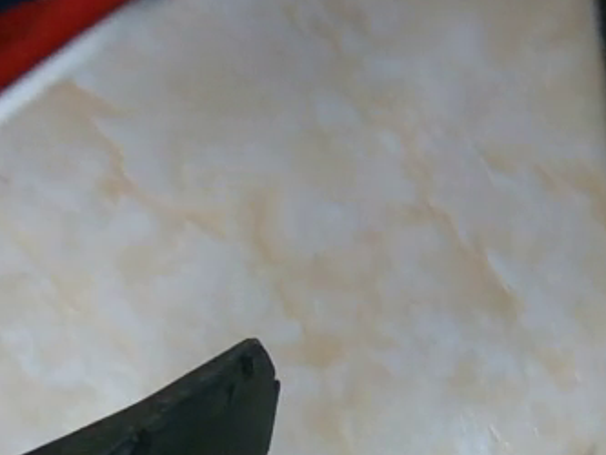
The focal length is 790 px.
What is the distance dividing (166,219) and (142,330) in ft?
0.117

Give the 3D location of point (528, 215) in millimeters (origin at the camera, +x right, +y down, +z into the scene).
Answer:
(78, -4, 265)

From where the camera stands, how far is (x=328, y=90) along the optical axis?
26.0 cm

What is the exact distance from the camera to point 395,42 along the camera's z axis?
0.260m

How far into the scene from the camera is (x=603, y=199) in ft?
0.871

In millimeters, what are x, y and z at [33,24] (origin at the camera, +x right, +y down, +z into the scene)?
(-77, -60, 259)

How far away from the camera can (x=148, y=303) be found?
0.262 metres

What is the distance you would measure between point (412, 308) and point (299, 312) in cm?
3.7

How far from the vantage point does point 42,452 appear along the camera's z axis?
0.102 m

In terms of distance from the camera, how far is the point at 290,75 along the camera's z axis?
259 millimetres

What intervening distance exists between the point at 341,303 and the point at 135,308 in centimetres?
6.4

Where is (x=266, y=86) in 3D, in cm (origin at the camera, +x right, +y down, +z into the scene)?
(-1.0, -4.4, 25.9)

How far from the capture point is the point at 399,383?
267 millimetres

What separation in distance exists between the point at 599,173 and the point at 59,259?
7.02 inches

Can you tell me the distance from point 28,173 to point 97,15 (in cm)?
5.2

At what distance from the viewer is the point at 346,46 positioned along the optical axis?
0.259 meters

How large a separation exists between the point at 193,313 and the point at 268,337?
0.024 m

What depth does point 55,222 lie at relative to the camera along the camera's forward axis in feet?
0.851
